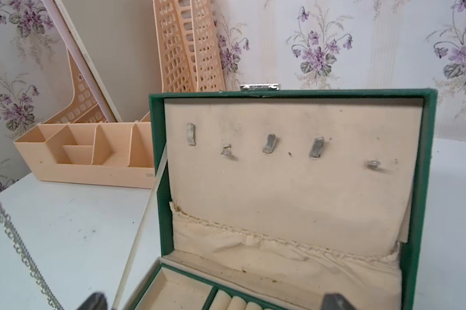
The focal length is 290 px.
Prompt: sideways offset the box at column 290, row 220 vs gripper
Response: right by 0.071 metres

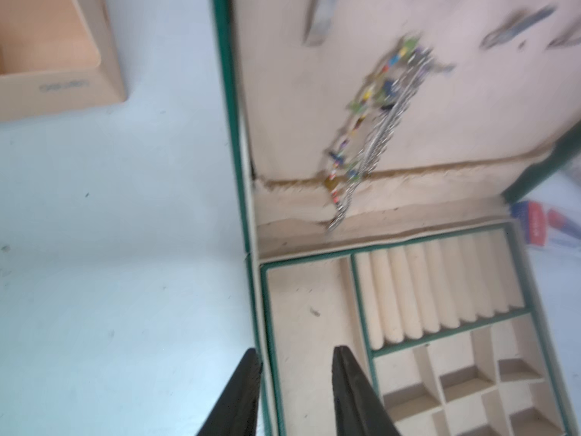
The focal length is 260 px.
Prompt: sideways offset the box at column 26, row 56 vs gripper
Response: left by 0.227 metres

